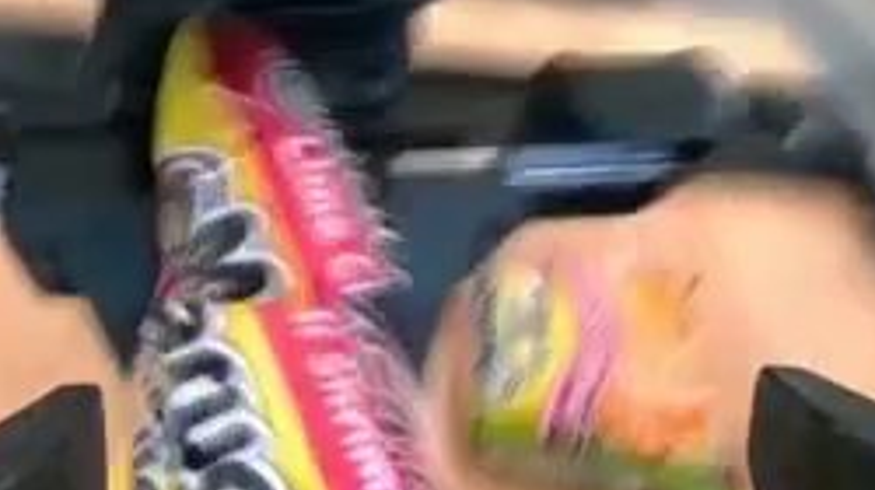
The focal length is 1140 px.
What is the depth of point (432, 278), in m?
0.213
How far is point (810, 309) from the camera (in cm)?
57.5
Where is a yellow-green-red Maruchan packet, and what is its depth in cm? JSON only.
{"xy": [593, 379], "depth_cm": 46.2}
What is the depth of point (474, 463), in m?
0.463
